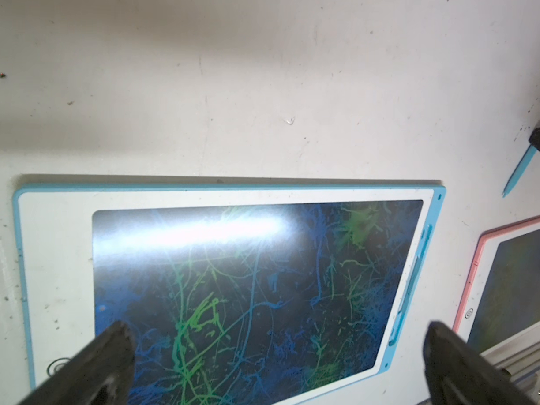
Please say whether the pink-framed tablet lies to the right of the robot's hand. Write 1 for yes and 0 for no.

1

Would the gripper still be short of the pink-framed tablet after advancing 40 centimeters in the direction it points? Write 1 for yes and 0 for no.

0

